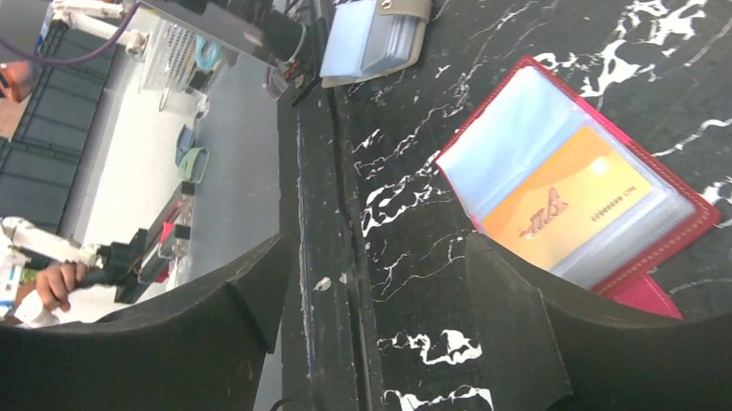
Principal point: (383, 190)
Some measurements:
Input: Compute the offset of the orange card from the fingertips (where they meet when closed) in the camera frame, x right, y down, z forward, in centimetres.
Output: 10.6, -1.9, 6.6
